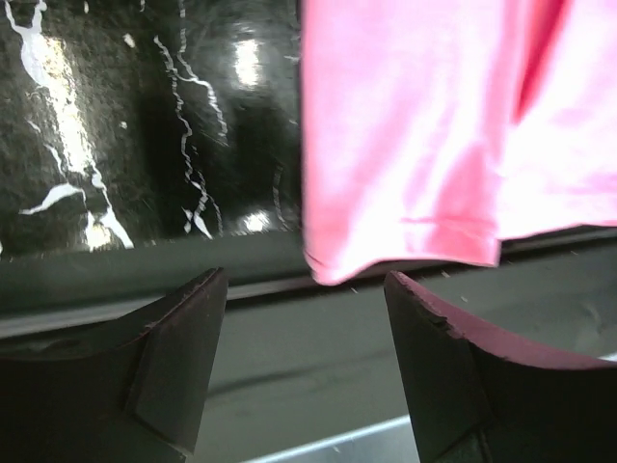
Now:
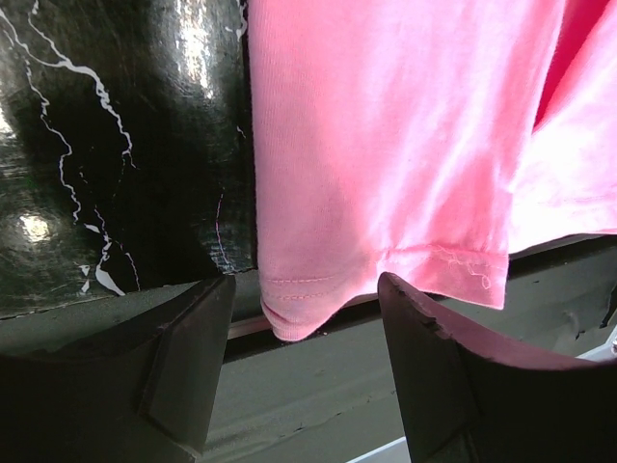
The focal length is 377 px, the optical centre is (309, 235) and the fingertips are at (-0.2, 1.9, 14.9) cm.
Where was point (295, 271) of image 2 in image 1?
[329, 229]
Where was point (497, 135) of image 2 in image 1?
[484, 129]
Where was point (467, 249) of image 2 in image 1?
[465, 218]
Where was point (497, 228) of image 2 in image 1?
[489, 201]
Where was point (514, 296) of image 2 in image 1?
[526, 279]
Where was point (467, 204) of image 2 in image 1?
[464, 183]
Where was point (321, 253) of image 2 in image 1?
[349, 218]
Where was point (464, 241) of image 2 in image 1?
[463, 212]
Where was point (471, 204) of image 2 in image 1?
[468, 184]
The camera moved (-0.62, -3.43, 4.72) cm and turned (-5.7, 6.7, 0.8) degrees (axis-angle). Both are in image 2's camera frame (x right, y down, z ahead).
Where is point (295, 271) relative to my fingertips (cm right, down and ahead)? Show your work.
Same point in image 1: (329, 229)
Lens distortion: small
Without the rotation = (329, 229) rotated by (5.7, -6.7, -0.8) degrees = (284, 191)
Shift in y = 191 - 271 = -80 px
Pixels from centre = 191 - 235 = -44 px
Depth = (focal length * move down - pixels from centre * move ahead) / shift = (377 * (-3.43) - (-44) * 4.72) / (-80) = (-1293.11 - (-207.68)) / (-80) = -1085.43 / (-80) = 13.6 cm
Right of the camera = (x - centre x) * depth / focal length = (295 - 309) * 13.6 / 377 = -0.5 cm
Down from the camera = (y - centre y) * depth / focal length = (271 - 235) * 13.6 / 377 = 1.3 cm
Offset = (right, down, depth) - fingertips = (-0.5, 1.3, 13.6) - (-0.2, 1.9, 14.9) = (-0.3, -0.6, -1.3) cm
Between the fingers? maybe
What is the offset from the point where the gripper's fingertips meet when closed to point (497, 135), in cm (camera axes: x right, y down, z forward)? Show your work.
Same point in image 1: (484, 129)
Lens distortion: small
Without the rotation = (484, 129) rotated by (5.7, -6.7, -0.8) degrees = (436, 91)
Shift in x = 436 - 497 = -61 px
Pixels from centre = 436 - 309 = 127 px
Depth = (focal length * move right - pixels from centre * move ahead) / shift = (377 * (-0.62) - 127 * 4.72) / (-61) = (-233.74 - 599.44) / (-61) = -833.18 / (-61) = 13.7 cm
Right of the camera = (x - centre x) * depth / focal length = (497 - 309) * 13.7 / 377 = 6.8 cm
Down from the camera = (y - centre y) * depth / focal length = (135 - 235) * 13.7 / 377 = -3.6 cm
Offset = (right, down, depth) - fingertips = (6.8, -3.6, 13.7) - (-0.2, 1.9, 14.9) = (7.0, -5.5, -1.2) cm
Between the fingers? no
